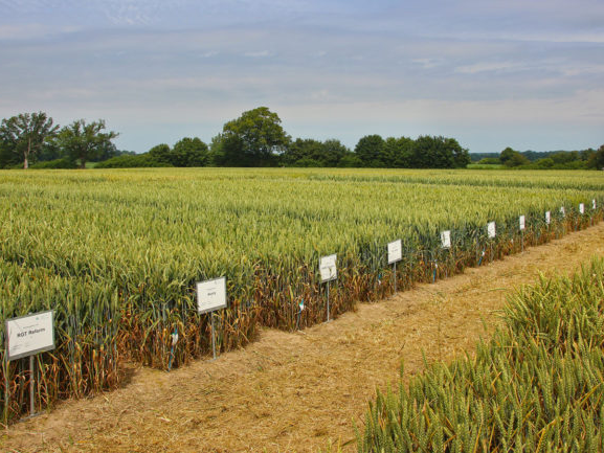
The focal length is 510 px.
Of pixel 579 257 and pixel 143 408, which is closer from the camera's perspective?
pixel 143 408

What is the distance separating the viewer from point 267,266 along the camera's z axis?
613cm

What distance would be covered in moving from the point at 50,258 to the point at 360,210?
6.56m

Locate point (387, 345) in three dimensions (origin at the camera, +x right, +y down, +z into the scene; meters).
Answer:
(0.96, 1.33, 5.70)

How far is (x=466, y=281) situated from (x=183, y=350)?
5.33 meters

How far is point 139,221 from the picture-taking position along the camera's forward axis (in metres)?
9.17

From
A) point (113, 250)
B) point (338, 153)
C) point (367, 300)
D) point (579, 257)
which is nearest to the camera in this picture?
point (113, 250)

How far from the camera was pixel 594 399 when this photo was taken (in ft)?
8.49

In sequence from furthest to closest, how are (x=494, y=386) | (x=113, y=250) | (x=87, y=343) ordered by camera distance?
(x=113, y=250), (x=87, y=343), (x=494, y=386)

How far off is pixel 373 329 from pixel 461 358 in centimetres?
331

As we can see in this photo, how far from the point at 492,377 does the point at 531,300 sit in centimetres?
165

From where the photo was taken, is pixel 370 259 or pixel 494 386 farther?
pixel 370 259

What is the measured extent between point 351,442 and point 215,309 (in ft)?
7.42

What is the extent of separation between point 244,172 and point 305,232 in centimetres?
3611

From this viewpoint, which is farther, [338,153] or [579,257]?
[338,153]

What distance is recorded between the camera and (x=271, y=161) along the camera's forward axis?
73.9 m

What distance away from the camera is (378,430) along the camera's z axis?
7.60 ft

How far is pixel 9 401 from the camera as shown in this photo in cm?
407

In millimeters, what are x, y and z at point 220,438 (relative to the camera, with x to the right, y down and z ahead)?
(-605, 1575, 3811)

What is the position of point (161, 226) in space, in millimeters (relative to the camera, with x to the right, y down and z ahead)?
(-2327, 0, 8555)

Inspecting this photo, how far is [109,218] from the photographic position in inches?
383

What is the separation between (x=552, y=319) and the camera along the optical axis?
3881mm

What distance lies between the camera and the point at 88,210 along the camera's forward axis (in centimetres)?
1082
